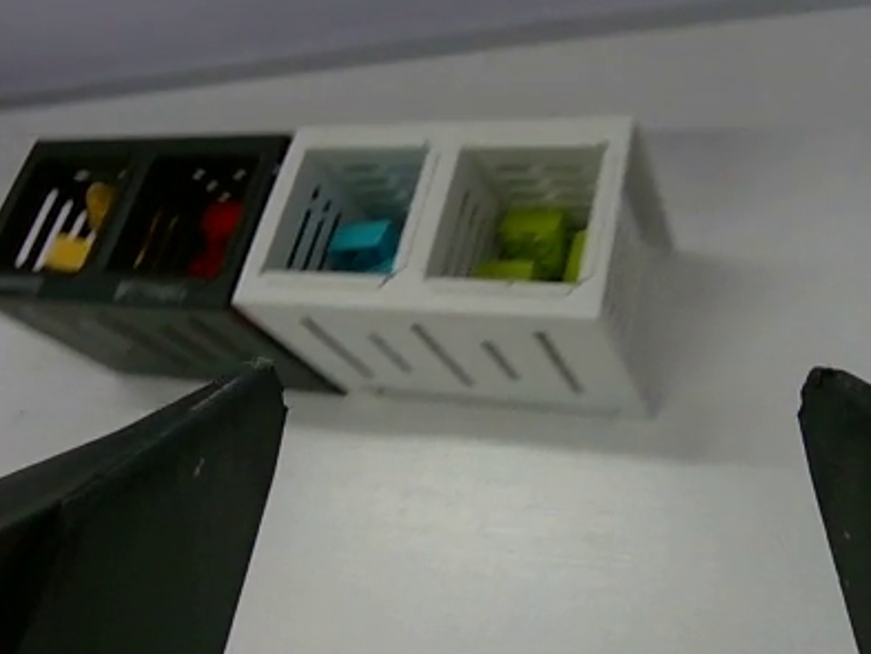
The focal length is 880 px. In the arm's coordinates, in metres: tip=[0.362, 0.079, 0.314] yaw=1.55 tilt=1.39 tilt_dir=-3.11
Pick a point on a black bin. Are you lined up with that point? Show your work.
Black bin: pixel (116, 244)
Going straight down, the gripper lands at: (732, 630)
Offset right in the picture ≈ -0.297 m
Offset up in the picture ≈ 0.188 m
Picture right, in the arm's axes = (cos(yaw), sin(yaw)) = (cos(1.55), sin(1.55)) = (0.021, 1.000)
Picture up, in the arm's axes = (-sin(yaw), cos(yaw)) = (-1.000, 0.021)
Move = offset right * picture right + offset up * picture up = -0.297 * (0.021, 1.000) + 0.188 * (-1.000, 0.021) = (-0.194, -0.293) m
Target = tip + move = (0.362, 0.079) + (-0.194, -0.293) = (0.168, -0.214) m
Distance to move = sqrt((-0.194)^2 + (-0.293)^2) = 0.351 m
Lined up (within 0.02 m)? 0.351 >= 0.02, so no
